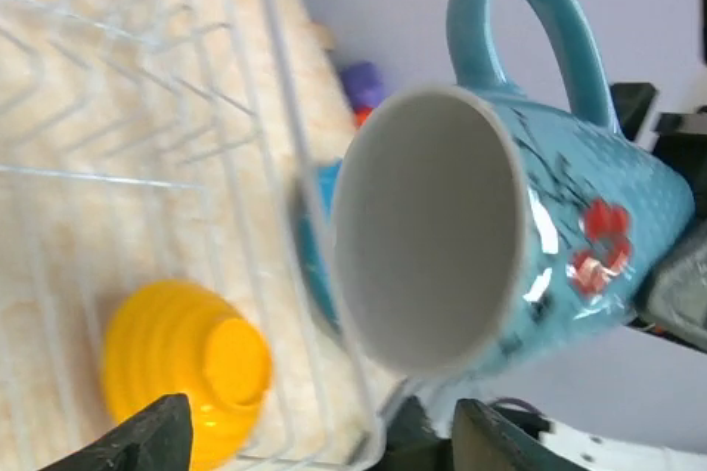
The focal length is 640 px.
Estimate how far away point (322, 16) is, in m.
0.75
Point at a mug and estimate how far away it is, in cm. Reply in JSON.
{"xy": [512, 214], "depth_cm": 14.9}
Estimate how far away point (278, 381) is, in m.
0.52
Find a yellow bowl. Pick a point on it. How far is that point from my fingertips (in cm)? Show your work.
Where the fingertips would meet: pixel (317, 415), depth ≈ 14.9 cm
Yellow bowl: pixel (183, 346), depth ≈ 36.2 cm
Ahead = object depth - fingertip depth = 36.2 - 14.9 = 21.3 cm
Right of the fingertips ≈ -7.6 cm
Down from the fingertips ≈ -1.1 cm
Total distance = sqrt(ahead^2 + right^2 + down^2) = sqrt(21.3^2 + (-7.6)^2 + (-1.1)^2) = 22.6 cm
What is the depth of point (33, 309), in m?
0.37
